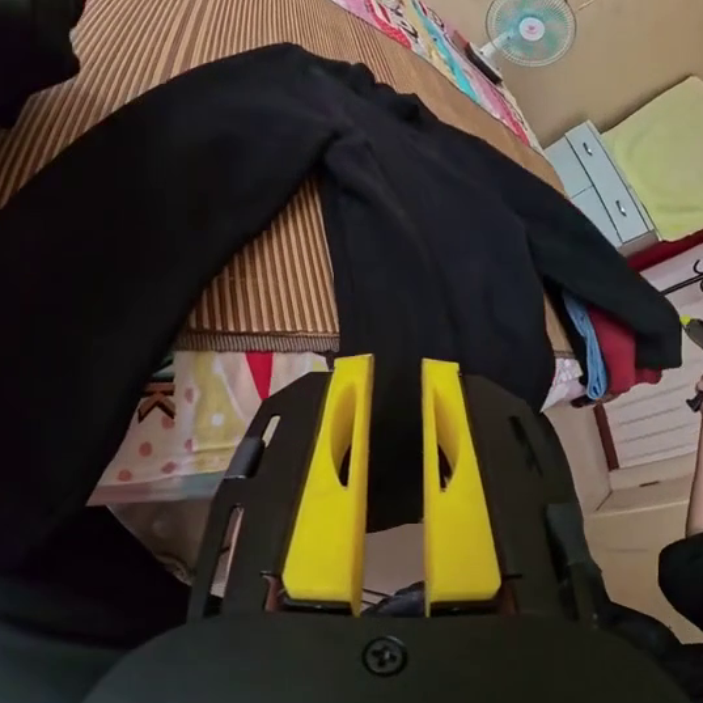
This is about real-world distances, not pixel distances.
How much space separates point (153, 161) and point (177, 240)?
0.06m

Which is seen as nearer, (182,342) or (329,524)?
(329,524)

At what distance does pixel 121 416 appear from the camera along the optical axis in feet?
0.56

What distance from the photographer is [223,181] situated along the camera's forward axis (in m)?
0.25

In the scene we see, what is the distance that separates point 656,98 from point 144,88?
304.6 centimetres

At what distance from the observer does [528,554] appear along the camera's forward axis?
6.0cm

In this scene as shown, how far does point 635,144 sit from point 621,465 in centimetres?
241.9

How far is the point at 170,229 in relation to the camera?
214 mm

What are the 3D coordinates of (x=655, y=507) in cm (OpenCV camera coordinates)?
(153.9, 79.8, 136.8)

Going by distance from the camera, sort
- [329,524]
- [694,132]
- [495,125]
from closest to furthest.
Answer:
[329,524], [495,125], [694,132]

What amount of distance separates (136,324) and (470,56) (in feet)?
6.01

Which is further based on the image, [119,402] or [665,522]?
[665,522]

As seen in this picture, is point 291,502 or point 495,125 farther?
point 495,125

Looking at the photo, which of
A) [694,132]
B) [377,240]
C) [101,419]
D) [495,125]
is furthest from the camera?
[694,132]

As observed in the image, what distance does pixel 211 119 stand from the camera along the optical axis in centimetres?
25.9

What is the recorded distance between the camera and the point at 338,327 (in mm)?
299

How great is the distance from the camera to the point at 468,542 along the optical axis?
0.07 meters

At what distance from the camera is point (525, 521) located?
67 millimetres

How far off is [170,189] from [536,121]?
2.65 metres

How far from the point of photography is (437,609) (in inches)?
2.23

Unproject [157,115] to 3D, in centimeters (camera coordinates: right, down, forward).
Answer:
(-14.6, -17.1, 22.2)

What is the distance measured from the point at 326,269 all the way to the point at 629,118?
114.43 inches

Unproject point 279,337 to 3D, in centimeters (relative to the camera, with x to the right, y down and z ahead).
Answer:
(-5.3, -1.1, 26.9)
